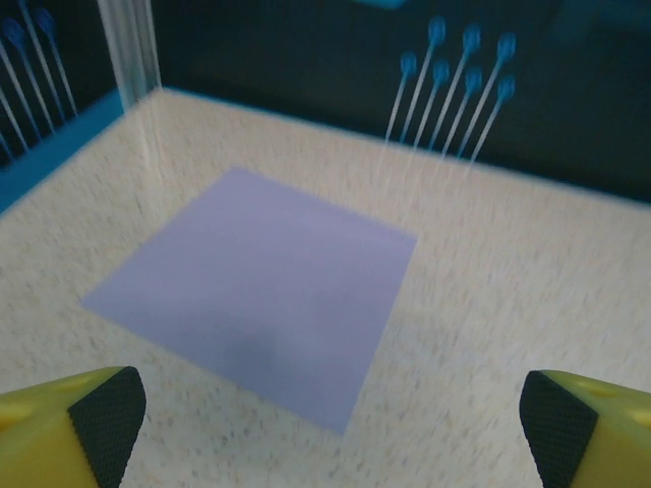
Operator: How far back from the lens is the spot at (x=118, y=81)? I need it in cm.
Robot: 46.3
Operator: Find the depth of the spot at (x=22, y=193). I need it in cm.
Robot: 37.4
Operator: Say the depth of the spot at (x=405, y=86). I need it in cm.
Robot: 45.7
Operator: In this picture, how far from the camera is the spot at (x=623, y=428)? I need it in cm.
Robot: 6.4
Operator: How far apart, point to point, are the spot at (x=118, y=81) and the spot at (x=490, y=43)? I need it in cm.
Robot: 42.0
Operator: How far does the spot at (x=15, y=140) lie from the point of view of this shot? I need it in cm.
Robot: 36.8
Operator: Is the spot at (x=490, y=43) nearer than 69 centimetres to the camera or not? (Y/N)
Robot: Y.
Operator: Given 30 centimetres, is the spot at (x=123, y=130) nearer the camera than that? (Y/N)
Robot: N.
